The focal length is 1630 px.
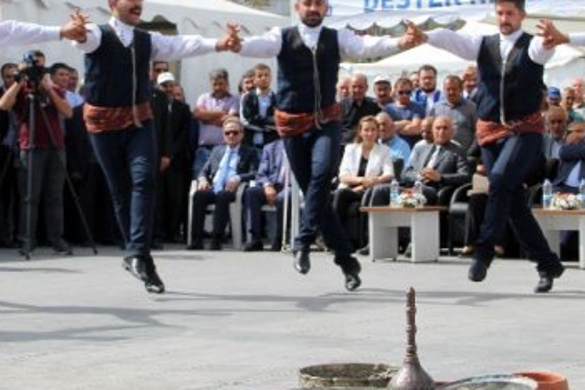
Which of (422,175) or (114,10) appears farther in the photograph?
(422,175)

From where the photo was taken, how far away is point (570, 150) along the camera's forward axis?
45.9ft

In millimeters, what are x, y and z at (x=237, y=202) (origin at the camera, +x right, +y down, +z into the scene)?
(-537, 73, 15894)

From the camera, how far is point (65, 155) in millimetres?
16065

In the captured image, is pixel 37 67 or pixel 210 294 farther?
pixel 37 67

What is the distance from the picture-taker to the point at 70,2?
1749cm

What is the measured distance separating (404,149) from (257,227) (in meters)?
1.59

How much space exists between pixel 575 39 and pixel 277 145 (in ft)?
19.2

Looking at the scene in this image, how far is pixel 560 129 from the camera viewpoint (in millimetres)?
14722

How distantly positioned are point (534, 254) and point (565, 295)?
34 cm

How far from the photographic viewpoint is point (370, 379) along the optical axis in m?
3.84

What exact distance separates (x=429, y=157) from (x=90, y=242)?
3.32 m

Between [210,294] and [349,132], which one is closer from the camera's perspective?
[210,294]

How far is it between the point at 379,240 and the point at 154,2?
546 cm

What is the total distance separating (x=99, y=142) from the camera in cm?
1026

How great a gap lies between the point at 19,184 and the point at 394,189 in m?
3.84

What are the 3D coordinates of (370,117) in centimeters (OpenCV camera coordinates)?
(73, -72, 1519)

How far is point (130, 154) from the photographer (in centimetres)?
1022

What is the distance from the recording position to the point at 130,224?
10.3 metres

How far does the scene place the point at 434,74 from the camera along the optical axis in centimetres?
1721

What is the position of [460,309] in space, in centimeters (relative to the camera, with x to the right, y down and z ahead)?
(98, 66, 955)
